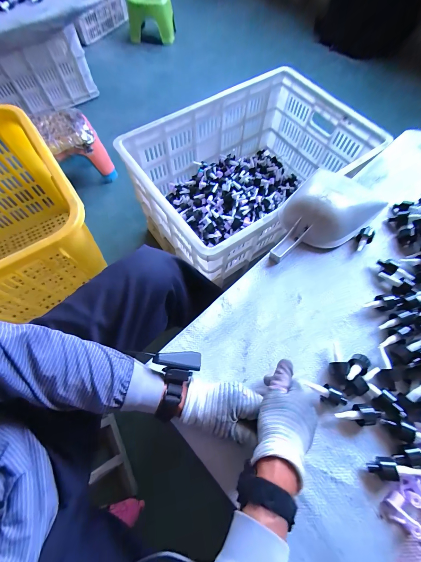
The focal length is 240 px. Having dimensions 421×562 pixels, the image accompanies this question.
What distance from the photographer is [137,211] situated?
111.6 centimetres

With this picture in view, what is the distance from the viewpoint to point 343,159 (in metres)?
0.845

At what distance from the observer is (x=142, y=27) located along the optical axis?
1.642 metres

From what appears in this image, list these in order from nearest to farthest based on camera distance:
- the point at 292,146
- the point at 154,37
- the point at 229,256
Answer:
the point at 229,256
the point at 292,146
the point at 154,37

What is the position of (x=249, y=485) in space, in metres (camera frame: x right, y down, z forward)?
(0.042, 0.217, 0.251)

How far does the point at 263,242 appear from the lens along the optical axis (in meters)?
0.714

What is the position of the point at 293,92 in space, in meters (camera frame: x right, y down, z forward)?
(0.300, -0.680, 0.855)

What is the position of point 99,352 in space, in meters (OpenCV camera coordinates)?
(-0.158, 0.101, 0.338)

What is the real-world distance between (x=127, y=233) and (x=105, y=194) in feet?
0.729

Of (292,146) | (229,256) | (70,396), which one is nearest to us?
(70,396)

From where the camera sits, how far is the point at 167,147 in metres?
0.831

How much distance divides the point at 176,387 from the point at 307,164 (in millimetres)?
997

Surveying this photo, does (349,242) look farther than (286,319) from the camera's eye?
Yes

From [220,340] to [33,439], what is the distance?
1.002 ft

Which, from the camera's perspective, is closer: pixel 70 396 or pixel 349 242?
pixel 70 396

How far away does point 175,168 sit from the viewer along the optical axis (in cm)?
90.7

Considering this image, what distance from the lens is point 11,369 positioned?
27.0 centimetres

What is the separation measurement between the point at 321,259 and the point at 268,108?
72.9 cm

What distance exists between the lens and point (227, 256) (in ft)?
2.170

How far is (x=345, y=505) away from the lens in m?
0.346

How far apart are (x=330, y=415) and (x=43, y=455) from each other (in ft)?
1.411

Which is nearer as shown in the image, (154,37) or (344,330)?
(344,330)

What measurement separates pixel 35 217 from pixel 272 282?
1114 millimetres
